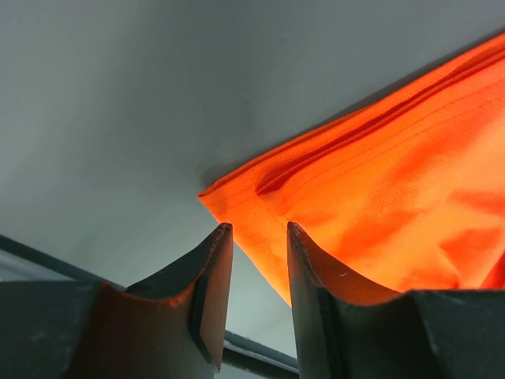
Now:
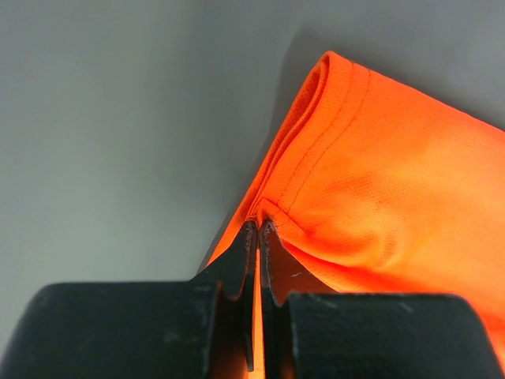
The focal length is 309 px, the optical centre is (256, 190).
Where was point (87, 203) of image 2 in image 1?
out of view
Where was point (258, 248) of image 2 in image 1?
on the gripper
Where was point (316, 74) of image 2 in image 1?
moved
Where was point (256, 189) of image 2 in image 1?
moved
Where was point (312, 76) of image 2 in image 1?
moved
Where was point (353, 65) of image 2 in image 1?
moved
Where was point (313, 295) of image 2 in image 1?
on the gripper
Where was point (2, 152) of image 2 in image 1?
out of view
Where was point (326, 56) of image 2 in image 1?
moved
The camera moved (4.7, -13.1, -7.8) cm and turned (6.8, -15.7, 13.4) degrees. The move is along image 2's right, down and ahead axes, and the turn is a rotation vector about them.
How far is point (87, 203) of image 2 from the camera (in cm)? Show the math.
Same point in image 1: out of view, so can't triangulate
Depth ≈ 15.3 cm
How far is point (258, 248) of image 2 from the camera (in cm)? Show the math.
Same point in image 1: it moves with the camera, so can't triangulate
Depth ≈ 11.0 cm
